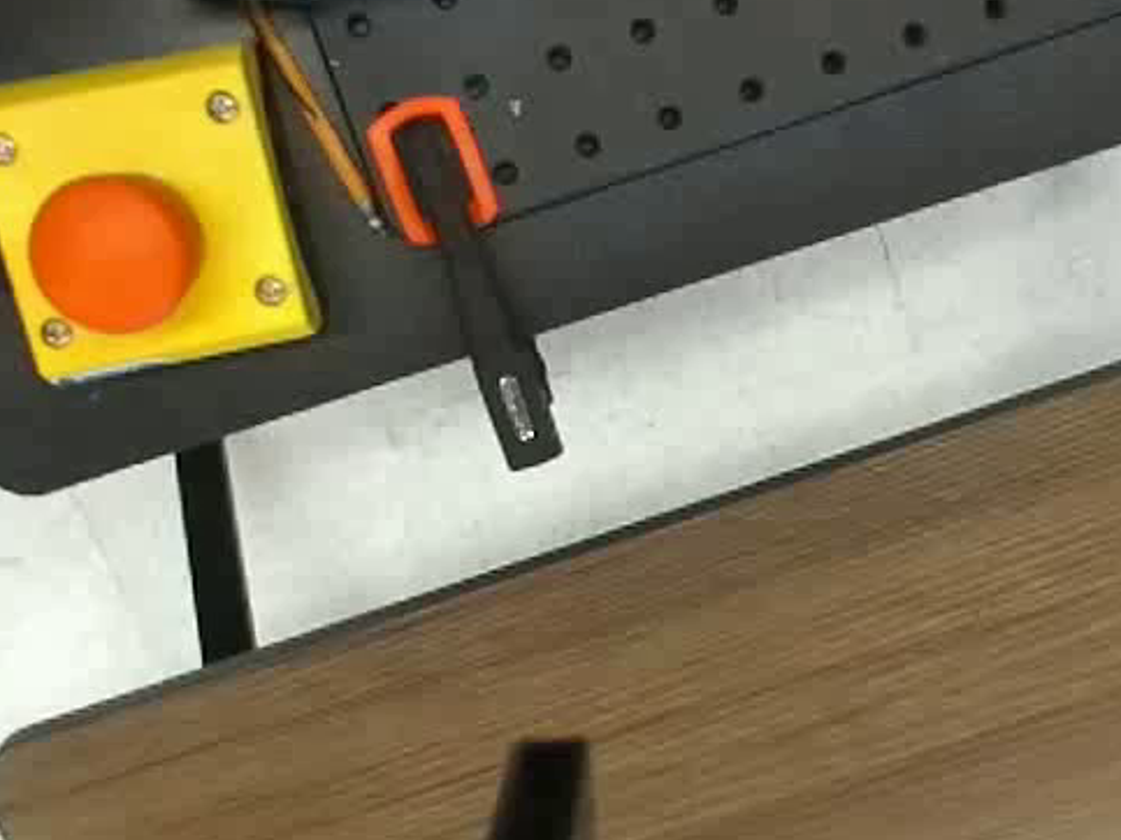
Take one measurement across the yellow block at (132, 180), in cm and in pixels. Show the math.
True size ≈ 7.4 cm
Opposite edges: (111, 68), (167, 362)
Apparent size = sqrt((167 - 111)^2 + (362 - 68)^2) = 299 px
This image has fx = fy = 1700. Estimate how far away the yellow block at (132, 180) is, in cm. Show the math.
Distance from the camera = focal length * true size / apparent size = 1700 * 7.4 / 299 = 42.1 cm
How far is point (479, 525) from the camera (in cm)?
120.6
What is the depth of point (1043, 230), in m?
1.192
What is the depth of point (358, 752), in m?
0.565
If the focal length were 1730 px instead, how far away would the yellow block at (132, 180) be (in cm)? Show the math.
Distance from the camera = focal length * true size / apparent size = 1730 * 7.4 / 299 = 42.8 cm
